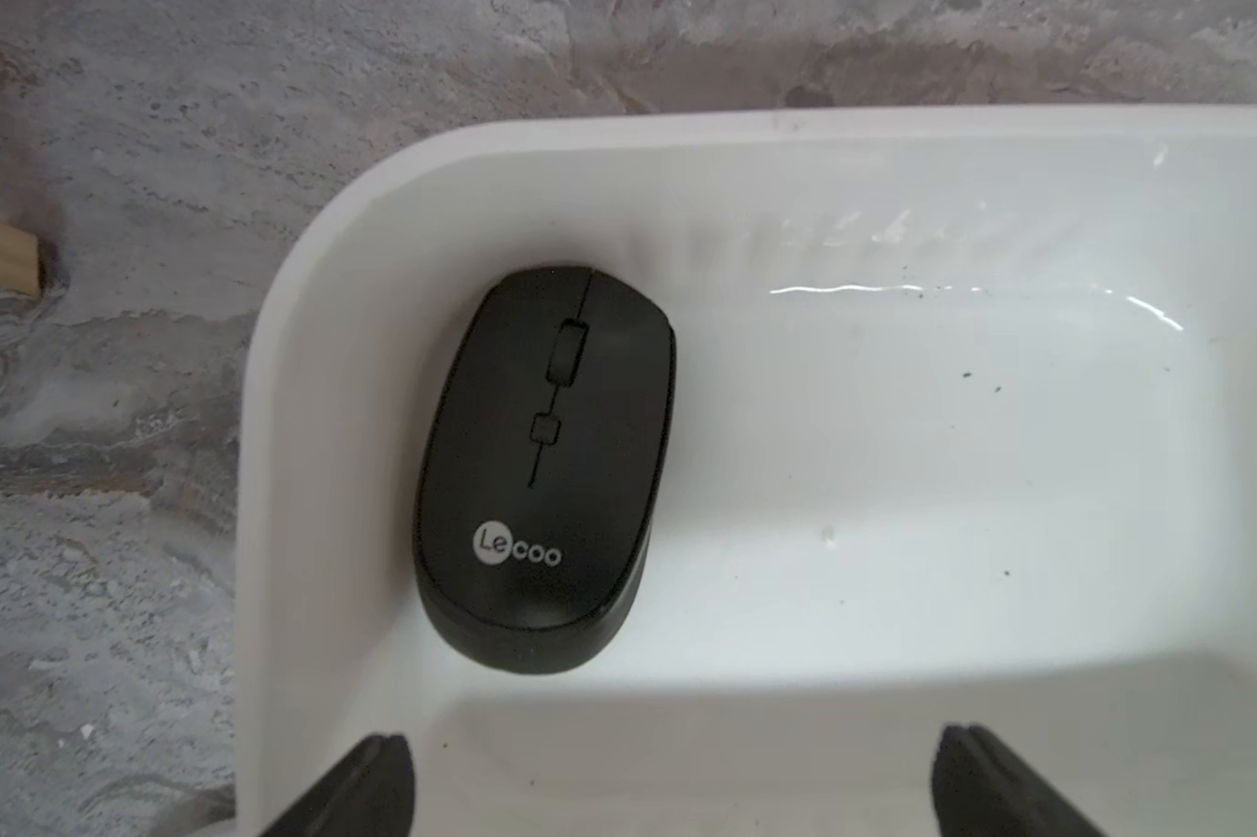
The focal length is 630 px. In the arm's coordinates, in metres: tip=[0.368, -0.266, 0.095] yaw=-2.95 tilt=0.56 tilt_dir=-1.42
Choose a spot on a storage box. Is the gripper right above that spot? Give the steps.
Storage box: at (957, 125)
Where the gripper would land: (667, 620)
Error right in the image ~ 0.053 m
Error up in the image ~ 0.100 m
Image right, in the arm's axes = (cos(yaw), sin(yaw)) = (cos(-2.95), sin(-2.95)) = (-0.982, -0.190)
Image up, in the arm's axes = (-sin(yaw), cos(yaw)) = (0.190, -0.982)
Move = error right * image right + error up * image up = 0.053 * (-0.982, -0.190) + 0.100 * (0.190, -0.982) = (-0.033, -0.108) m
New position = tip + move = (0.368, -0.266) + (-0.033, -0.108) = (0.335, -0.374) m
Distance to move = sqrt((-0.033)**2 + (-0.108)**2) = 0.113 m
Lined up (within 0.02 m)? 0.113 >= 0.02, so no
